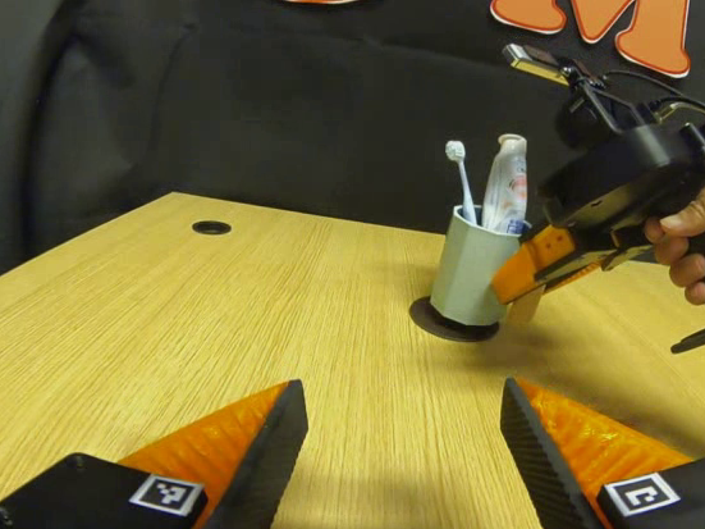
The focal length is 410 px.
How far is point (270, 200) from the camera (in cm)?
65.0
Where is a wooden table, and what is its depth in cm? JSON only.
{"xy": [163, 329], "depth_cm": 28.4}
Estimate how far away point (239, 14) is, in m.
0.533
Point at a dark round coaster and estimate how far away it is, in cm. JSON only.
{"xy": [456, 331], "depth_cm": 37.6}
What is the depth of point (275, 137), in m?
0.608
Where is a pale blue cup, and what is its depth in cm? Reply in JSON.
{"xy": [466, 268], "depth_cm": 34.5}
